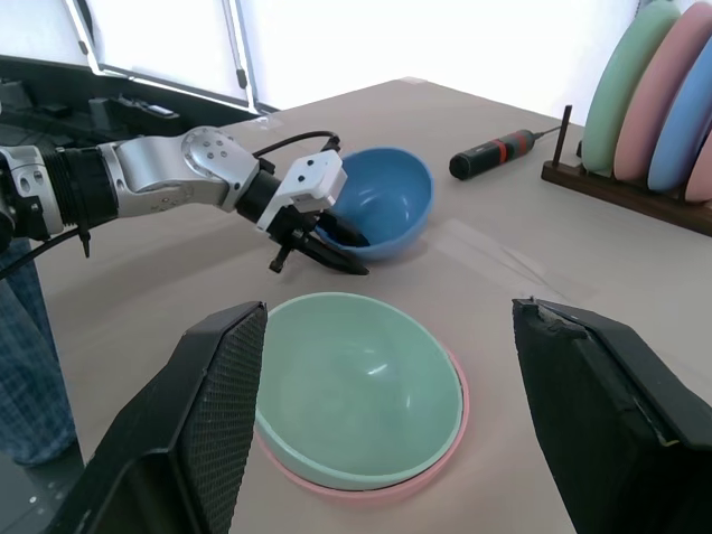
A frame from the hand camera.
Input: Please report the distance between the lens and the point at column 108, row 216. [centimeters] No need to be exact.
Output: 34 centimeters.
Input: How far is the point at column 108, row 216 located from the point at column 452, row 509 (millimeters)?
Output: 323 millimeters.
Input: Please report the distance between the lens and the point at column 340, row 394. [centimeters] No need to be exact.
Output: 31 centimeters.
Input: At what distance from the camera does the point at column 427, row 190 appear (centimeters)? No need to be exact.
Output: 48 centimeters.
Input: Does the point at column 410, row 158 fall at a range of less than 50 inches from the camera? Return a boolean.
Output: True
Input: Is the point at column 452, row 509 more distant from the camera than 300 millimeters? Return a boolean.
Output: False
